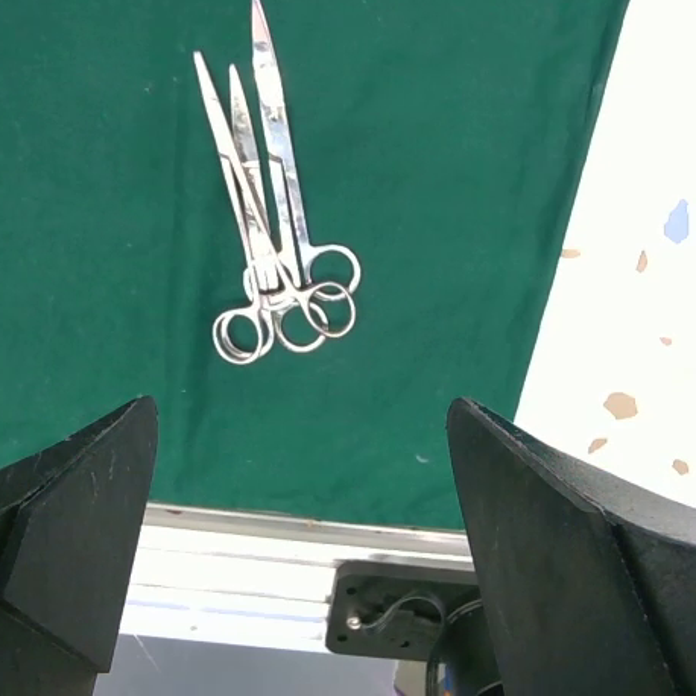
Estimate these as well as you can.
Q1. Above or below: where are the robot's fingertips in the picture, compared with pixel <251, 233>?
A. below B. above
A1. A.

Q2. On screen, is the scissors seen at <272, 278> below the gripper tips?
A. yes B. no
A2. B.

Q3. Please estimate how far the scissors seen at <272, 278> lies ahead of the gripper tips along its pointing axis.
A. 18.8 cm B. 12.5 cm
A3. B.

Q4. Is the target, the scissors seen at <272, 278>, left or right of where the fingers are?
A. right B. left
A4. B.

